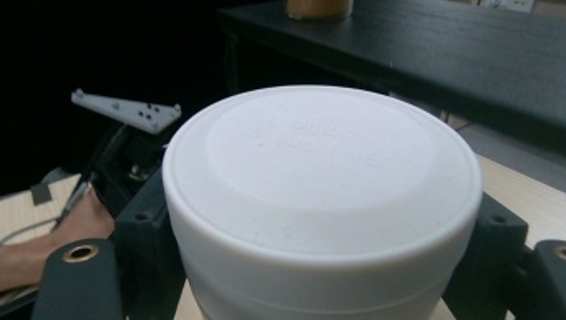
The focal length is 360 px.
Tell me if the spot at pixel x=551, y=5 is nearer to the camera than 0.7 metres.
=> no
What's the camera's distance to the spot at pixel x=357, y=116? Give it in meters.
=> 0.085 metres
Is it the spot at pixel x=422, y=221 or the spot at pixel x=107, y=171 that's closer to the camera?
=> the spot at pixel x=422, y=221
